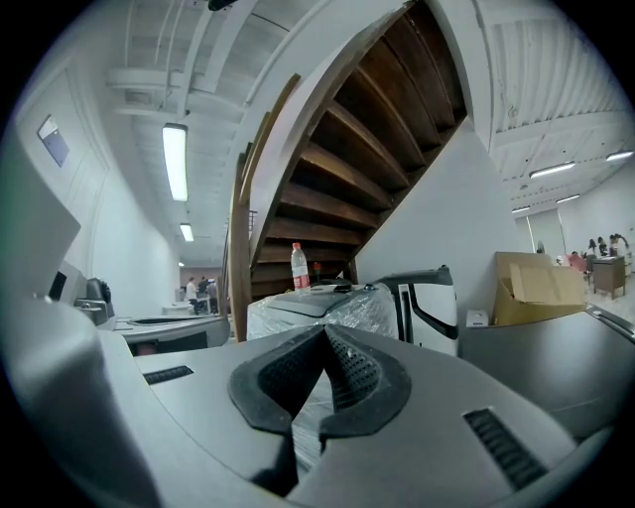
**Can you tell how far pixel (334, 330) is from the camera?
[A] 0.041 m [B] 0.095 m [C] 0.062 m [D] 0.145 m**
B

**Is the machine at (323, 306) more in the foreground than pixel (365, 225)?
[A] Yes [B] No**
A

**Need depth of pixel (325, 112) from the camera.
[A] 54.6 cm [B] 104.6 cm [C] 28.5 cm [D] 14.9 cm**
A

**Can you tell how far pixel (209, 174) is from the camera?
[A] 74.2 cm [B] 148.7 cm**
B

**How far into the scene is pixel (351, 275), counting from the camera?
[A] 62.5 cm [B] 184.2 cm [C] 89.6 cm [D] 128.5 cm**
B

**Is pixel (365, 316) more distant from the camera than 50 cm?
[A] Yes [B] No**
B

